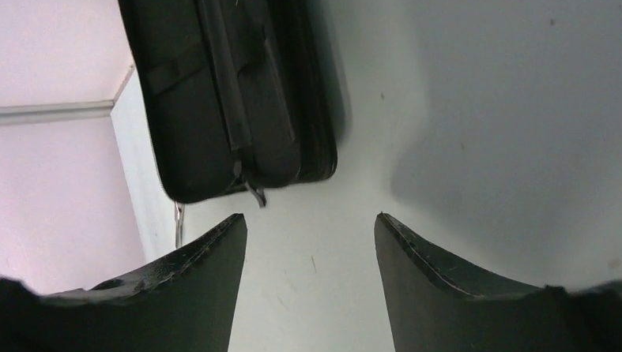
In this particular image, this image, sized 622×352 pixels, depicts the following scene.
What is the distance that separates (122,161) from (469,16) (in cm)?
73.3

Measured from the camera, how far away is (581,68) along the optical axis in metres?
0.095

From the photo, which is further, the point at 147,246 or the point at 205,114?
the point at 147,246

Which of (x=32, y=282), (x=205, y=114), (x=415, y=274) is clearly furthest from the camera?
(x=32, y=282)

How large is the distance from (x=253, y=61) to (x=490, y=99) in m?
0.135

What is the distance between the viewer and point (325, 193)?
0.196 m

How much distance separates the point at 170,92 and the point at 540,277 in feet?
0.915

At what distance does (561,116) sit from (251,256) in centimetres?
24.3

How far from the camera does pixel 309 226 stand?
0.213 meters

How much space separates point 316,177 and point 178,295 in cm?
11.2

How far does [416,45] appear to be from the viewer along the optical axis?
133mm

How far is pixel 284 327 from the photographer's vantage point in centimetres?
26.8

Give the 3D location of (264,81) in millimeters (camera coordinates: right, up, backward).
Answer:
(-28, 56, -202)

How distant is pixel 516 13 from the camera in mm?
105

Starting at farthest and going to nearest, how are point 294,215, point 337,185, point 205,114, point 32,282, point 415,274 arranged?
1. point 32,282
2. point 205,114
3. point 294,215
4. point 337,185
5. point 415,274

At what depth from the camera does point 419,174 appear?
0.470ft

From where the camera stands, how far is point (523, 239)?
0.115m

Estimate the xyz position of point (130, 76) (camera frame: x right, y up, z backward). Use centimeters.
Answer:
(-26.9, 14.9, -50.7)

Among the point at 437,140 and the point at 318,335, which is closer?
the point at 437,140

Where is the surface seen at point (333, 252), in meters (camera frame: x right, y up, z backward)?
(0.013, -0.045, -0.200)

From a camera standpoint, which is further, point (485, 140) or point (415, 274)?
point (485, 140)

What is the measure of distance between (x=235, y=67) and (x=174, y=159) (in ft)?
0.380

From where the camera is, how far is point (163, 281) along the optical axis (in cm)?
7.4
